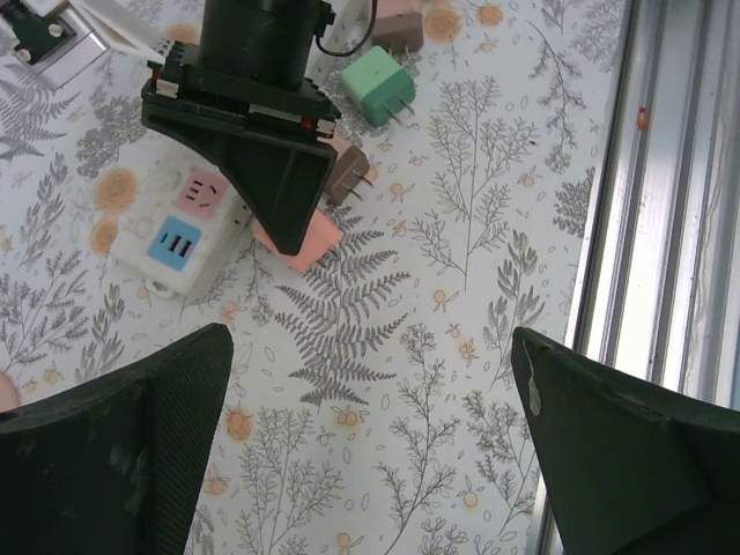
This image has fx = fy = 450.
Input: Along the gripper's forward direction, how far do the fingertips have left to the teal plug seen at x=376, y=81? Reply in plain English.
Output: 25 centimetres.
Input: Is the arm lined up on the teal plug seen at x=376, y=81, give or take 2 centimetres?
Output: No.
